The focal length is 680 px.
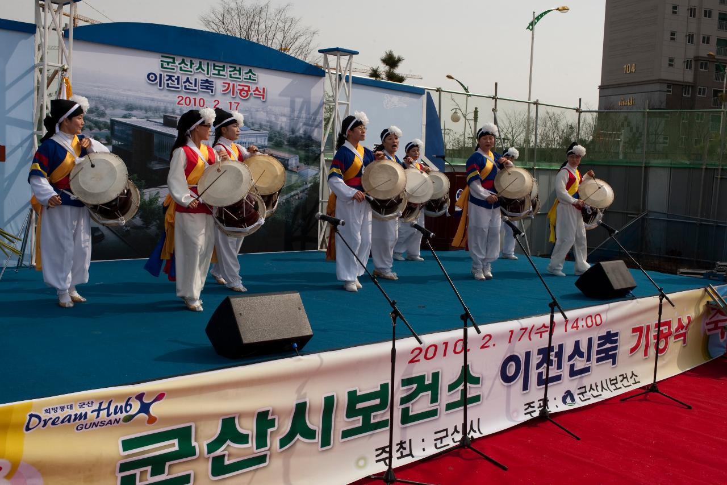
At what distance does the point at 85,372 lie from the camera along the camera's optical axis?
138 inches

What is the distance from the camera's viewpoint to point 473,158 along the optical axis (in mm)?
7246

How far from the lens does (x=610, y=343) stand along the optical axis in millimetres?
5559

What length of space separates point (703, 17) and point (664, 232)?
37.6 meters

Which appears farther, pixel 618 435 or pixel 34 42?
pixel 34 42

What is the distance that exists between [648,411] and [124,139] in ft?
19.6

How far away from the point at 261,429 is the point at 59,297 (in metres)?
2.47

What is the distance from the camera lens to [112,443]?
291 centimetres

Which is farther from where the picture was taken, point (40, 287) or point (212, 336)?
point (40, 287)

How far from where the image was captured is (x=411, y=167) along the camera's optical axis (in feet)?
25.2

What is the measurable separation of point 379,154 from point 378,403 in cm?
312

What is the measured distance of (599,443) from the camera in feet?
15.0

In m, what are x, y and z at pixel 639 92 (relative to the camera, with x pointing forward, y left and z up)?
(45.38, -18.40, 9.95)

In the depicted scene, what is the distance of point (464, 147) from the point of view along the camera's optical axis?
42.8 ft

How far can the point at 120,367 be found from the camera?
11.9 feet

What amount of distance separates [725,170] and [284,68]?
10275 millimetres

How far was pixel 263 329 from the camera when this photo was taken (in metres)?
3.74

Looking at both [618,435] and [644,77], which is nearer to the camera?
[618,435]

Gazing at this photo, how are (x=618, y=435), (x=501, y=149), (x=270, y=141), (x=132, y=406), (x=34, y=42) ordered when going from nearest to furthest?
(x=132, y=406), (x=618, y=435), (x=34, y=42), (x=270, y=141), (x=501, y=149)

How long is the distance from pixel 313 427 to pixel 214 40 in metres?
5.90

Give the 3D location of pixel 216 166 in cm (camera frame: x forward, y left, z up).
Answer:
(484, 105, 54)

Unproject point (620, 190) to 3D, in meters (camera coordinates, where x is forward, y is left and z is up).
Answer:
(16.00, -6.03, 1.21)

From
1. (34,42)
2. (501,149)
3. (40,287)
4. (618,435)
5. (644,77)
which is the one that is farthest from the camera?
(644,77)
